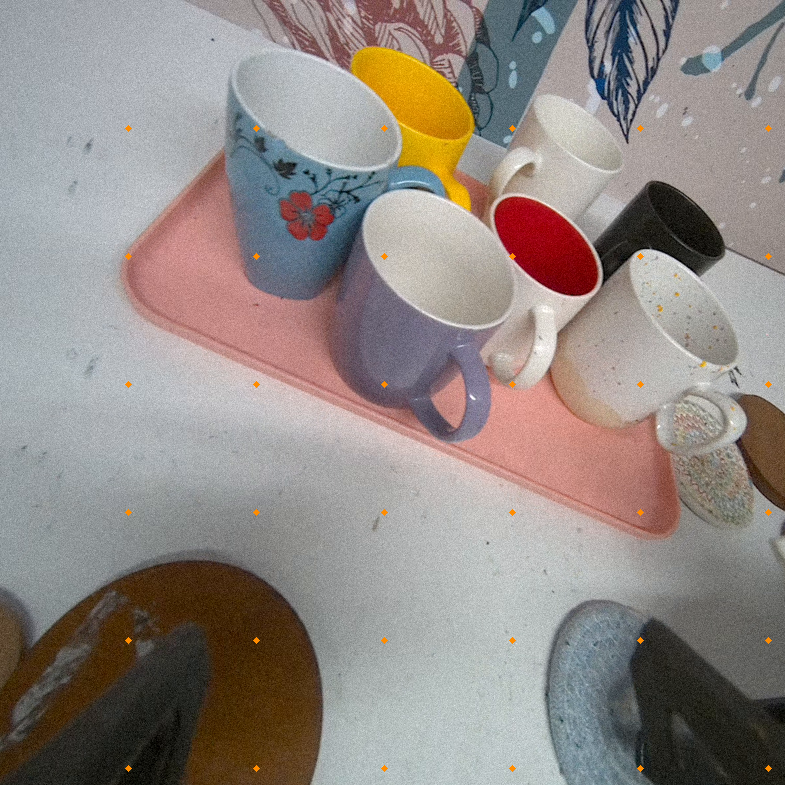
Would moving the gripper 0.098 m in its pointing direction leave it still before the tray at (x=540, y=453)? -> Yes.
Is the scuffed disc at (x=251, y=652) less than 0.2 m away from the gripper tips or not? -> Yes.
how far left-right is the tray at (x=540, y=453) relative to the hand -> Right 0.087 m.
